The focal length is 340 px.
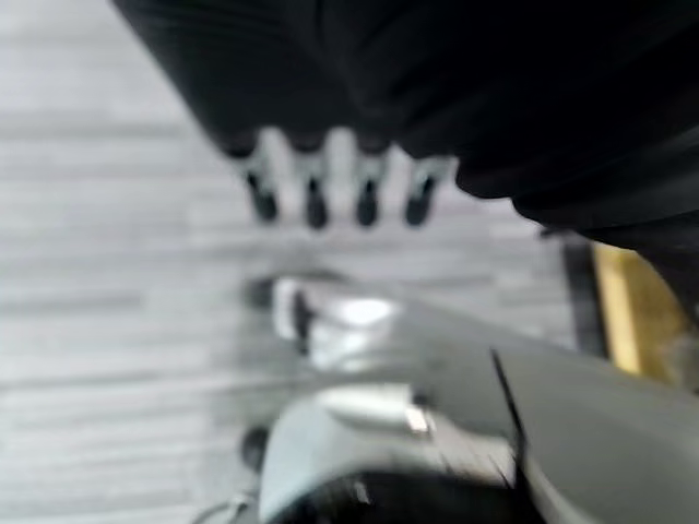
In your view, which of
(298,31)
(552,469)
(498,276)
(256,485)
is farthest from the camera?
(498,276)

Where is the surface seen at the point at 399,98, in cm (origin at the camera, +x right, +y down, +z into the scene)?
(0.9, -3.9, 7.2)

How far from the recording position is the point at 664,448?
0.489 ft

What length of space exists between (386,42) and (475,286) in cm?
56.2

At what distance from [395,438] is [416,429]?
0.036 ft

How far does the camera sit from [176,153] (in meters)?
0.539

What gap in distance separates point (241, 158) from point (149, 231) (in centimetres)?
49.0

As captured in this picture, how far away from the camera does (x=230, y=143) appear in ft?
0.351

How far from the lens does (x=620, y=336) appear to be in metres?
0.503

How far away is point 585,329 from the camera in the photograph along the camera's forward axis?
1.987 ft

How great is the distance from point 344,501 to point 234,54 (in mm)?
139

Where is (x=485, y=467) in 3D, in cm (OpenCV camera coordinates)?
(4.8, 6.9, 12.7)

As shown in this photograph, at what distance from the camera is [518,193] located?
0.327 feet

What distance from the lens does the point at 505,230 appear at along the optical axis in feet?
2.004

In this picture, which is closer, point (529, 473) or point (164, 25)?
point (164, 25)

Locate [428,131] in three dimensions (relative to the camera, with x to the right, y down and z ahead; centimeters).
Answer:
(1.6, -3.4, 7.7)

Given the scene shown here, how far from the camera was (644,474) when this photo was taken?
5.69 inches

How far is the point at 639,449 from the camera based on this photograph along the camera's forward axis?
15.4 centimetres

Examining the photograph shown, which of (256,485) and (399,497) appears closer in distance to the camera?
(399,497)

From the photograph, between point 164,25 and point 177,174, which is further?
point 177,174

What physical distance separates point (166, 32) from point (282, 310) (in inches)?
18.51

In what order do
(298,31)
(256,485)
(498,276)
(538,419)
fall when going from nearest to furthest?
(298,31)
(538,419)
(256,485)
(498,276)

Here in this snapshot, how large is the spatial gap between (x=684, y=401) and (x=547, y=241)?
499 millimetres
